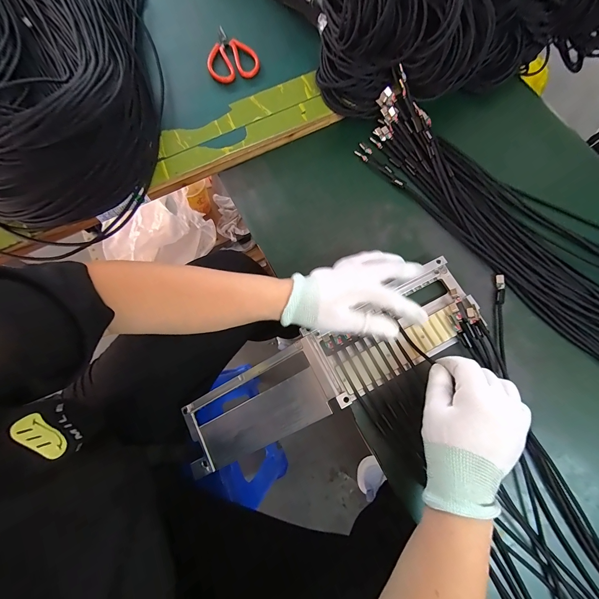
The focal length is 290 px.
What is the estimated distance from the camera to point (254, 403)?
347mm

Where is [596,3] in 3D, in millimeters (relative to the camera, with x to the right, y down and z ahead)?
(449, -449, 437)

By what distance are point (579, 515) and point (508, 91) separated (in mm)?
580

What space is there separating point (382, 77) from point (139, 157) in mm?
353

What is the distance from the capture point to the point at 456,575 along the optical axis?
21.5 centimetres

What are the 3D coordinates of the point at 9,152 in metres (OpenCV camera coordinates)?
(-0.303, -0.153, 0.301)

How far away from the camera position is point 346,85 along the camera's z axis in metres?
0.406

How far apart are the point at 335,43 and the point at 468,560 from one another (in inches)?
23.40

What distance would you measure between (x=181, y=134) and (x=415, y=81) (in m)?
0.329

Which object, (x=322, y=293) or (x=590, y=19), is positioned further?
(x=590, y=19)

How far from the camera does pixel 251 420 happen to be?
347 mm

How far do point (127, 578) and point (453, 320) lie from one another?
0.379 m

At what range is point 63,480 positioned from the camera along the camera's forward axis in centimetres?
20.9

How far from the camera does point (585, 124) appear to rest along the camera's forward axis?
178.3cm

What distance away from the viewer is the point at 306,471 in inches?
42.34

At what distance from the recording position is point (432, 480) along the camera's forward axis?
24.3cm

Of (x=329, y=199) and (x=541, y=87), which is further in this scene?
(x=541, y=87)

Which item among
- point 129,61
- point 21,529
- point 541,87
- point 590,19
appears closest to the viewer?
point 21,529

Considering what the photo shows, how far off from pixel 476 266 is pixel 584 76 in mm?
2284

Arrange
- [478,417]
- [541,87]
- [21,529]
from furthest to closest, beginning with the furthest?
[541,87] → [478,417] → [21,529]

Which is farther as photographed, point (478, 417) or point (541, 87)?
point (541, 87)

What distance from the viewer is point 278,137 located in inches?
16.33

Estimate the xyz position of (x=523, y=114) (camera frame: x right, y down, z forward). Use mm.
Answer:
(373, -308, 481)
